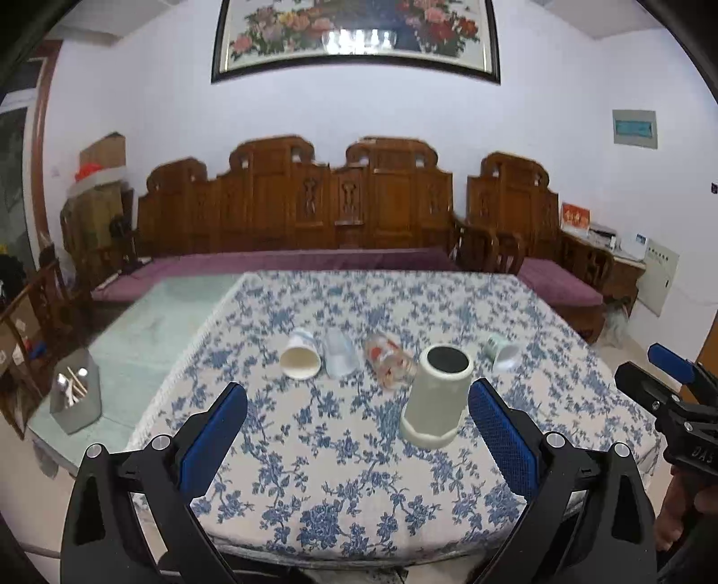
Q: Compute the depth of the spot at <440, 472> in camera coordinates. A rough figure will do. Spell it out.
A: Thirty-one centimetres
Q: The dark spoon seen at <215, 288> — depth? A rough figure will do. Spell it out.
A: Not visible
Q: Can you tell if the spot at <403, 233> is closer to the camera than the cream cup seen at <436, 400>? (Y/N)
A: N
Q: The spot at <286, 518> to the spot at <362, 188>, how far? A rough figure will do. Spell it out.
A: One hundred fifty-one centimetres
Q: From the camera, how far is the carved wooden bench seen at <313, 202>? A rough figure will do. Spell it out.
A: One hundred forty-six centimetres
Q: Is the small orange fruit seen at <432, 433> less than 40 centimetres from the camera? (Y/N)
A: Not in view
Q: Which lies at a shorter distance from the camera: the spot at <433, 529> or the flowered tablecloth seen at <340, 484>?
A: The spot at <433, 529>
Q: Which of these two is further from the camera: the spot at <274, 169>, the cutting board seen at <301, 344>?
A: No cutting board in view
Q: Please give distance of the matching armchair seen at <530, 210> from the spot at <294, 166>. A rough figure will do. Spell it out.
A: One hundred forty-eight centimetres
